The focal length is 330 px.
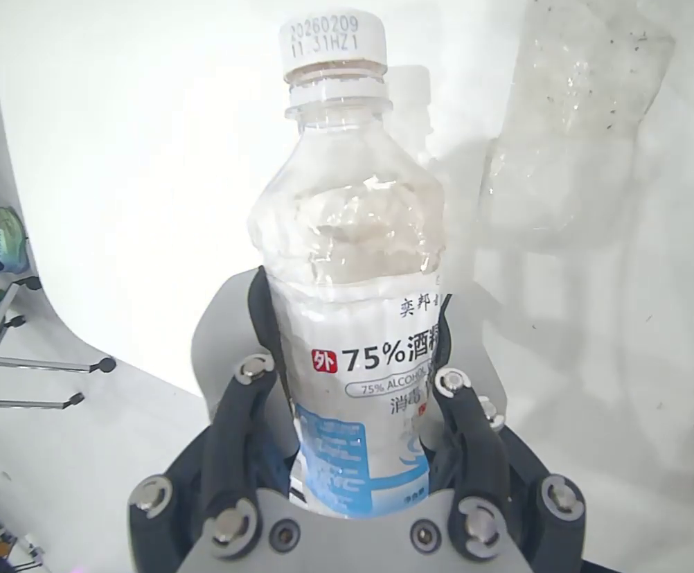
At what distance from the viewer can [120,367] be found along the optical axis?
4.583ft

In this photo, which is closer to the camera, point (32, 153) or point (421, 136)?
point (421, 136)

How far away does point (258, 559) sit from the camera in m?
0.052

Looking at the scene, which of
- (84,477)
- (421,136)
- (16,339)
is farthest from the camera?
(84,477)

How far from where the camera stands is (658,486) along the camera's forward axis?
139 mm

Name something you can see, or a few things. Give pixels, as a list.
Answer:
- clear bottle [343,246]
- crumpled clear plastic bag [579,126]

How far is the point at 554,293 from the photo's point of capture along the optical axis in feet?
0.424

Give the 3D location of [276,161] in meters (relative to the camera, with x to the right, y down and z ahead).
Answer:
(-0.032, -0.057, 0.154)

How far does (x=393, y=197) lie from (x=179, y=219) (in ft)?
0.482

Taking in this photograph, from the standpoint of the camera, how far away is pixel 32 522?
3005 millimetres

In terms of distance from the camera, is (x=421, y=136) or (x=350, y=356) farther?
(x=421, y=136)

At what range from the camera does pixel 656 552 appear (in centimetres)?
15.0

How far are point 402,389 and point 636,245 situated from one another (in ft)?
0.331

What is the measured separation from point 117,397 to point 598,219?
6.147 ft

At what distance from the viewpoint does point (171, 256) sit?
200 mm

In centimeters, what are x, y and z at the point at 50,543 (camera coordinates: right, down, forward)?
(-301.1, 258.5, 303.2)

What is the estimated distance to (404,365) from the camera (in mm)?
98

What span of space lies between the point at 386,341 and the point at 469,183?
74 millimetres
